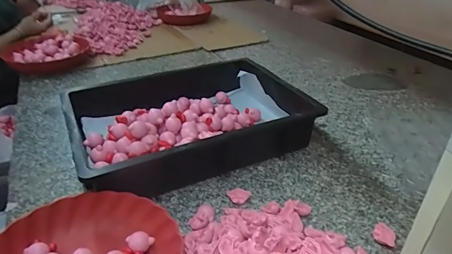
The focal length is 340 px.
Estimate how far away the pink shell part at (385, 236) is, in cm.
50.0
